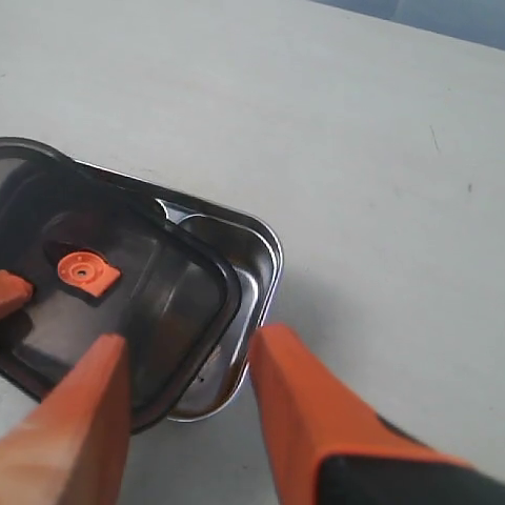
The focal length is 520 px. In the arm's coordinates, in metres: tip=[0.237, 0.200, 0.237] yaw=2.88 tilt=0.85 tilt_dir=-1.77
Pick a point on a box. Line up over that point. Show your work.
Box: pixel (262, 262)
Where the gripper would land: (210, 464)
Error right in the image: about 0.040 m
Error up in the image: about 0.135 m
Image right, in the arm's axes = (cos(yaw), sin(yaw)) = (cos(2.88), sin(2.88)) = (-0.966, 0.259)
Image up, in the arm's axes = (-sin(yaw), cos(yaw)) = (-0.259, -0.966)
Move = error right * image right + error up * image up = 0.040 * (-0.966, 0.259) + 0.135 * (-0.259, -0.966) = (-0.074, -0.120) m
Goal = tip + move = (0.237, 0.200) + (-0.074, -0.120) = (0.163, 0.080) m
Length of the move = sqrt((-0.074)^2 + (-0.120)^2) = 0.141 m
Lined up to begin with (within 0.02 m)? 0.141 >= 0.02, so no
